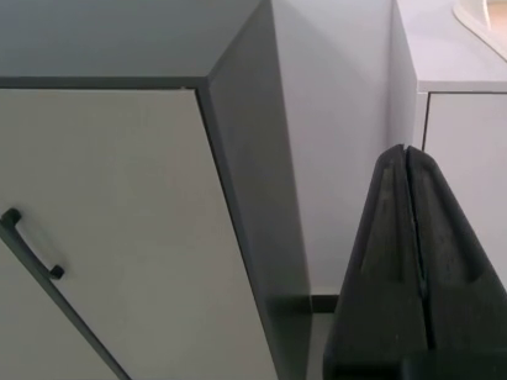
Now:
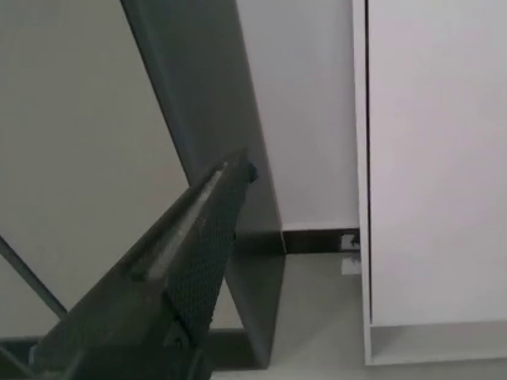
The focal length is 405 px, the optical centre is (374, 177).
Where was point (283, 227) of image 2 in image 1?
[311, 291]
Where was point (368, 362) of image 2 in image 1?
out of view
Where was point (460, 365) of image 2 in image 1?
out of view
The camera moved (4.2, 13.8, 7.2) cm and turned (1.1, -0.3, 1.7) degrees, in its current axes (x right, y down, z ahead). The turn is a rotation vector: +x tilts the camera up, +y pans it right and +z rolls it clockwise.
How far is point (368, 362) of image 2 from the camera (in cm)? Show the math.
Same point in image 1: out of view, so can't triangulate
Estimated depth ≈ 53.8 cm
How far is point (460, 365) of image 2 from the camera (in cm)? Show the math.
Same point in image 1: out of view, so can't triangulate
Estimated depth ≈ 55.8 cm
